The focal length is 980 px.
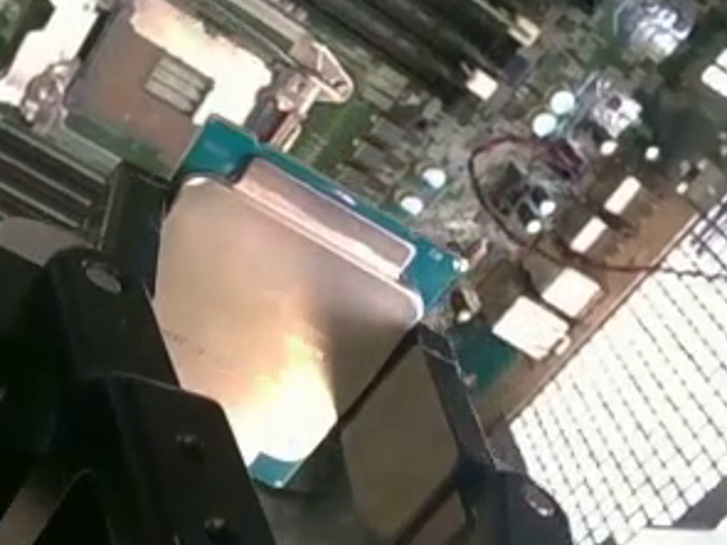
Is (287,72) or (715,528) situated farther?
(287,72)

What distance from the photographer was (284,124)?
33.8cm

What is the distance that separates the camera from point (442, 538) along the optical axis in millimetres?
120

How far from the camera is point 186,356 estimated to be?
0.146 metres

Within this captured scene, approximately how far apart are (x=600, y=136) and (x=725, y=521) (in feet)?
0.494

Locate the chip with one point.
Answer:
(269,314)

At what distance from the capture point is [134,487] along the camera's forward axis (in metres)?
0.077

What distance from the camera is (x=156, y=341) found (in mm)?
101

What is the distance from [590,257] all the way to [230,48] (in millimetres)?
146

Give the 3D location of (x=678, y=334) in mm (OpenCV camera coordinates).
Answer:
(97, 20, 315)

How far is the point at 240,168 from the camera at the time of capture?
135 millimetres

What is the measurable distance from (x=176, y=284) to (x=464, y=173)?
0.746 feet

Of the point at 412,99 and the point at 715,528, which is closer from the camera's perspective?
the point at 715,528

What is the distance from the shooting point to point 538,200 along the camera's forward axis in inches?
14.18

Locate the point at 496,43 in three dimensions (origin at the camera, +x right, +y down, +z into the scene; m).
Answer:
(0.042, -0.073, 0.325)

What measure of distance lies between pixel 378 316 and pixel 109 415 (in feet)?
0.214

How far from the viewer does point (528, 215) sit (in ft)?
1.192

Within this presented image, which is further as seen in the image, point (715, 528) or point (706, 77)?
point (706, 77)
